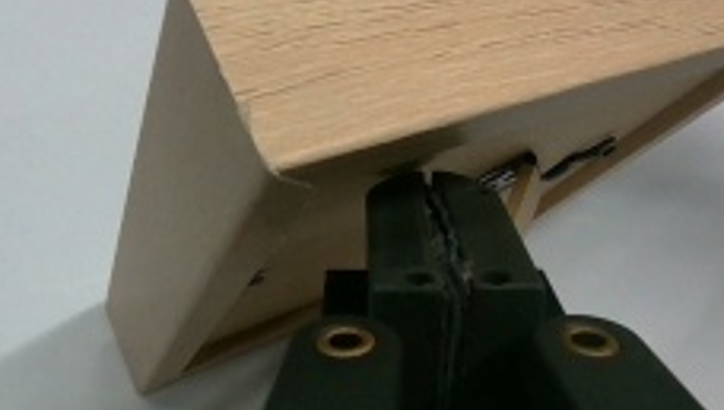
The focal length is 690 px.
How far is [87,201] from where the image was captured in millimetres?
205

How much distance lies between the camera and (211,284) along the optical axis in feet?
0.297

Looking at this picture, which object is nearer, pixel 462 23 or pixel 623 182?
pixel 462 23

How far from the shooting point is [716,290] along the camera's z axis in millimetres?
224

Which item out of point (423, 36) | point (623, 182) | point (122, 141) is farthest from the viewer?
point (623, 182)

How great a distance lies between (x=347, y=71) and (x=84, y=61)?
215 mm

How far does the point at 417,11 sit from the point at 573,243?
0.170m

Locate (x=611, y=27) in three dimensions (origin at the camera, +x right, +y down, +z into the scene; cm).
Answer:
(3.1, -2.2, 8.5)

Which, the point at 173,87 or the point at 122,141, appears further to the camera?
the point at 122,141

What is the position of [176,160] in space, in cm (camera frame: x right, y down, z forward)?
(-2.2, -0.5, 8.1)

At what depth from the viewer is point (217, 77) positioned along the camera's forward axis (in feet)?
0.208

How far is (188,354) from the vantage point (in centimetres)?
13.7

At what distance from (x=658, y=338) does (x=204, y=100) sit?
0.586ft

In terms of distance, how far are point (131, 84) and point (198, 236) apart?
0.598ft

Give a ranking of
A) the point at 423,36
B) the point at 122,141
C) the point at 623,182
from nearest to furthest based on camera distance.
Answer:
the point at 423,36
the point at 122,141
the point at 623,182

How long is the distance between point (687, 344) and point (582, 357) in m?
0.167

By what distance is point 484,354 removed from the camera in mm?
68

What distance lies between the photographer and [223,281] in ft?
0.298

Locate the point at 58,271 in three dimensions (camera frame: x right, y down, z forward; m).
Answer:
(-0.082, 0.018, 0.185)

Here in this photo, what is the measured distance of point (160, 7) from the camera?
28.8cm

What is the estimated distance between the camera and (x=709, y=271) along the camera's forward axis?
0.754 feet

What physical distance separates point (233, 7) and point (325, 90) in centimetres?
1.2
